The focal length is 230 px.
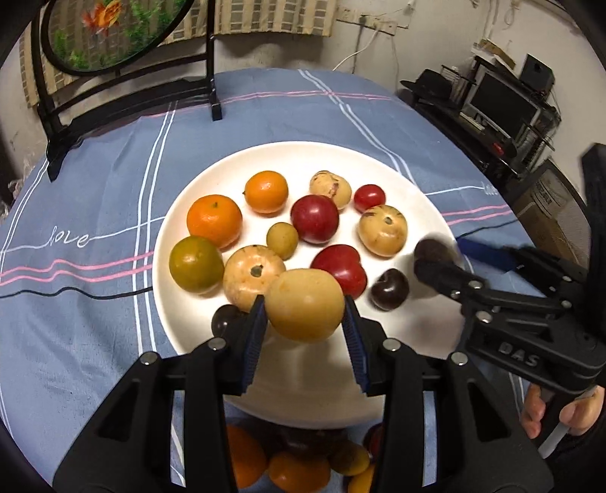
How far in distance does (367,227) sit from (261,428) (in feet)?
0.562

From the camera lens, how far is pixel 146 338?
5.42 inches

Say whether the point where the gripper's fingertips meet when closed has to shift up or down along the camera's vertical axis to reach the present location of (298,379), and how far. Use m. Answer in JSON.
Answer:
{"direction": "down", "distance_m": 0.056}

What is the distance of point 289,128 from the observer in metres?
0.309

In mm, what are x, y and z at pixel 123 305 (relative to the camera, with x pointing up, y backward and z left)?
(-54, -146, 150)

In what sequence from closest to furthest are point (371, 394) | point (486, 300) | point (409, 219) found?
point (371, 394) → point (486, 300) → point (409, 219)

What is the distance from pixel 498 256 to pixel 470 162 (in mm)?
325

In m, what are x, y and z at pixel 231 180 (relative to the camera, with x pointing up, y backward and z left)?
(0.057, -0.207, 0.067)

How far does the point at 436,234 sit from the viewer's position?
0.200 meters

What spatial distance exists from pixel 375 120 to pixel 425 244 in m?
0.294

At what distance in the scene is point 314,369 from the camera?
0.462ft

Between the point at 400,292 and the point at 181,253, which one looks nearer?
the point at 181,253

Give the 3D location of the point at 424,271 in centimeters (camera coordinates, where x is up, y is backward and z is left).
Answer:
(-2.0, -13.3, -7.8)

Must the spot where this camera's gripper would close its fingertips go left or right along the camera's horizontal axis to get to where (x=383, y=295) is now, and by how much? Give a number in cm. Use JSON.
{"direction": "right", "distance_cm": 5.9}

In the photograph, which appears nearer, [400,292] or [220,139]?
[400,292]

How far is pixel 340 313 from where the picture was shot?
0.333 ft

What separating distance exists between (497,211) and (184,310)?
1.381 ft

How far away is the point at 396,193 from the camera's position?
22.9cm

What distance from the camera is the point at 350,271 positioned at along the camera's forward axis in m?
0.146

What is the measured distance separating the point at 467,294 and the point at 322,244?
4.96 inches

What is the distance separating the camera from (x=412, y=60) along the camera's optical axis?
0.894 m

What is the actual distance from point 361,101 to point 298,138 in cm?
21.1

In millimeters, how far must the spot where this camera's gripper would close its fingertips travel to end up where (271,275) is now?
29

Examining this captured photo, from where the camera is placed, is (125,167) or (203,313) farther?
(125,167)

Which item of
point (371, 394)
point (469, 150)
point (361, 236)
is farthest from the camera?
point (469, 150)

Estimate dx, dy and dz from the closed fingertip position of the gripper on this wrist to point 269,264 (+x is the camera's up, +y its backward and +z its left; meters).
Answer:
(0.019, -0.019, 0.021)

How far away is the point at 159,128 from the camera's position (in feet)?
0.977
